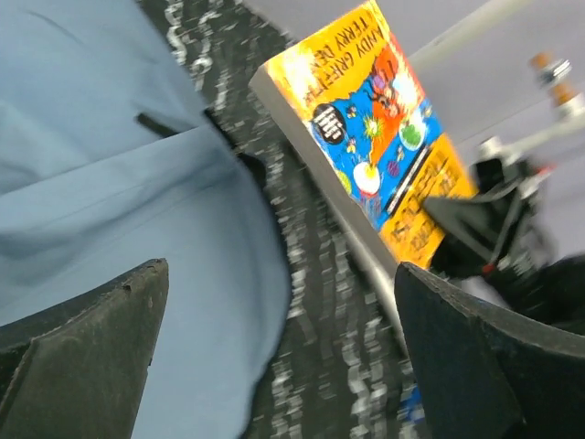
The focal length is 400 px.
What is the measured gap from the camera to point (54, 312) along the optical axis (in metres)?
0.094

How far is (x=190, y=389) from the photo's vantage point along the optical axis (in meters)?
0.284

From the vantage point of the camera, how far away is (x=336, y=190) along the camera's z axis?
0.976ft

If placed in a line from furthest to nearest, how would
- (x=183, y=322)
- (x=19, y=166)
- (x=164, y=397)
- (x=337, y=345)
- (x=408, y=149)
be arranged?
1. (x=337, y=345)
2. (x=408, y=149)
3. (x=183, y=322)
4. (x=164, y=397)
5. (x=19, y=166)

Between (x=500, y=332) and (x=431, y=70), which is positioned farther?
(x=431, y=70)

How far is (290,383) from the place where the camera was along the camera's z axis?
0.475m

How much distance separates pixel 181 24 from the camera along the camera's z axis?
555 millimetres

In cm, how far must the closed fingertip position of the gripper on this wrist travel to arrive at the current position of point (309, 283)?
41.1

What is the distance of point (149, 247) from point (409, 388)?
1.654ft

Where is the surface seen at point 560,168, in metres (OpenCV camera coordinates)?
(0.550, -0.104, 0.811)

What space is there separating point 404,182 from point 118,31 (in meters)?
0.273

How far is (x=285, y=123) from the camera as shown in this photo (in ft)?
0.934

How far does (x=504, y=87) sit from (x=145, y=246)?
0.865 meters

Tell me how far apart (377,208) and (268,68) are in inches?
5.08

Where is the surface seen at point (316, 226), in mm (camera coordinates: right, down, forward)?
(37, 11, 604)

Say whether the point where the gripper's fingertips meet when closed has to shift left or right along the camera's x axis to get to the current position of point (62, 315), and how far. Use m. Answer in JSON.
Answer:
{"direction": "left", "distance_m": 0.049}

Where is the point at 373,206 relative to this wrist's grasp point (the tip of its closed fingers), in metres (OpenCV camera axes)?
(0.066, -0.029, 0.152)

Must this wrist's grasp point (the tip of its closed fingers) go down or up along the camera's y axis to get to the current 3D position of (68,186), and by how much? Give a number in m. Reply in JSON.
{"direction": "up", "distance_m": 0.040}

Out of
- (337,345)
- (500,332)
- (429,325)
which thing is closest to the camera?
(500,332)

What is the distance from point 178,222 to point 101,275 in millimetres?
77

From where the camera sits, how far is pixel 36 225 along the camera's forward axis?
219 mm

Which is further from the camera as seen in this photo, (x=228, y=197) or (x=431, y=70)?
(x=431, y=70)

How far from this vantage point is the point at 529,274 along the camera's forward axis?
37.8 cm

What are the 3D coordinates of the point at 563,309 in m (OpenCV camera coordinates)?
(0.252, 0.084, 0.366)

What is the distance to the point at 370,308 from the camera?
62.6 cm

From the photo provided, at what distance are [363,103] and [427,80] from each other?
24.54 inches

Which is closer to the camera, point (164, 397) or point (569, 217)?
point (164, 397)
